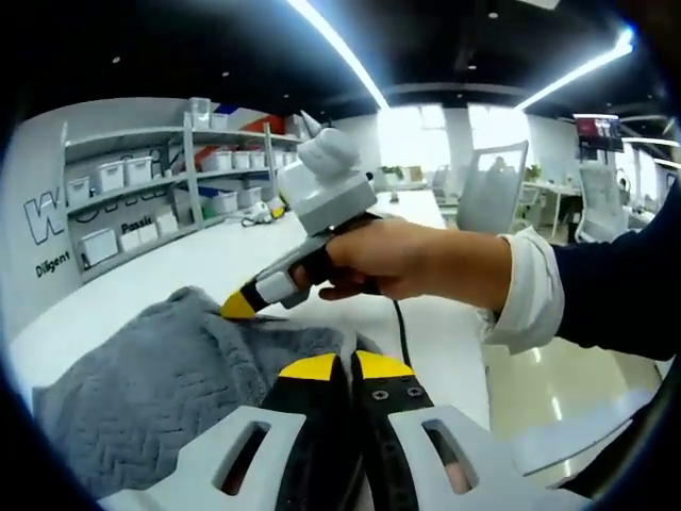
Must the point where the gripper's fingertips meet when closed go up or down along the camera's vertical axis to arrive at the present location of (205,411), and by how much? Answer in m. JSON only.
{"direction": "down", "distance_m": 0.052}

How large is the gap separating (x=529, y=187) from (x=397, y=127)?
3298 mm

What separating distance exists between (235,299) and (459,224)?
1.013 metres

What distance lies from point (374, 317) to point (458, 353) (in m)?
0.092

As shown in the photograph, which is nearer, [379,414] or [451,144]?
[379,414]

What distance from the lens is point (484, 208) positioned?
0.741 metres

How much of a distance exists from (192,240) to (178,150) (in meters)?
2.416

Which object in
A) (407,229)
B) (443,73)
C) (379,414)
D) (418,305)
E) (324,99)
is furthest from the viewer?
(324,99)

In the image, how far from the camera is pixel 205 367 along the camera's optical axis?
13.7 centimetres

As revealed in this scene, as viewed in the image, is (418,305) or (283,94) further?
(283,94)

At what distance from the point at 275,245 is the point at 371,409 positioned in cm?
50.0

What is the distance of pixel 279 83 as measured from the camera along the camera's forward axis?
2845 mm

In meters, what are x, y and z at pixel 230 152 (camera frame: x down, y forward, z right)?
(-1.353, 2.517, -1.519)

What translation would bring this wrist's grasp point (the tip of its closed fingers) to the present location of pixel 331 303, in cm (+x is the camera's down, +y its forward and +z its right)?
(0.6, 13.0, -1.2)

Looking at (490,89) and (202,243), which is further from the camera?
(490,89)

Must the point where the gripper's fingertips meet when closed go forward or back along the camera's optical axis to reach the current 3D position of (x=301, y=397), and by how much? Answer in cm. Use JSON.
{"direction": "back", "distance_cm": 5.4}

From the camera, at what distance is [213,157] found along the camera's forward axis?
233.2 centimetres

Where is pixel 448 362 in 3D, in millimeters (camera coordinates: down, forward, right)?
(83, 147, 80)

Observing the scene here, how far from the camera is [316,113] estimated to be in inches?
178.01

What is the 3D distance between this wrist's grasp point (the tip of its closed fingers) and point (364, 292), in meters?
0.081

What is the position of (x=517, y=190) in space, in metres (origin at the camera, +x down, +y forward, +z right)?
(-0.203, 0.537, 0.545)

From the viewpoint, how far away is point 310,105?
4.117 metres

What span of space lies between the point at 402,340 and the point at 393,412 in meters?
0.126

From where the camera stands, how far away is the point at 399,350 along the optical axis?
169 mm

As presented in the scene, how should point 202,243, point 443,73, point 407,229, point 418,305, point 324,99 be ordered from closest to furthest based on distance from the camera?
point 407,229, point 418,305, point 202,243, point 443,73, point 324,99

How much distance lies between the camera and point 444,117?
427.7 cm

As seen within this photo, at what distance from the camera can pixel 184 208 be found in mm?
2351
